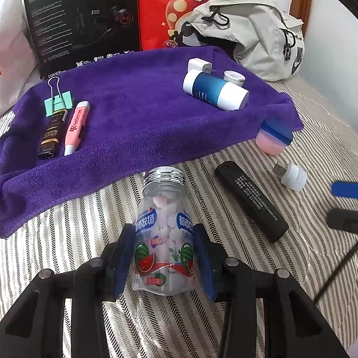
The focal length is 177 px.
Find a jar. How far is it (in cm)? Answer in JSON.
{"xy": [164, 234], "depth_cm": 9.4}
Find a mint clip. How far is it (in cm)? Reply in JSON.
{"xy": [58, 103], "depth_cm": 19.0}
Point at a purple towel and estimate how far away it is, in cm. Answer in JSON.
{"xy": [137, 113], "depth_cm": 18.9}
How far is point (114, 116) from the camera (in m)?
0.187
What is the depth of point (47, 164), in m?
0.112
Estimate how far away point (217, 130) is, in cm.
14.5
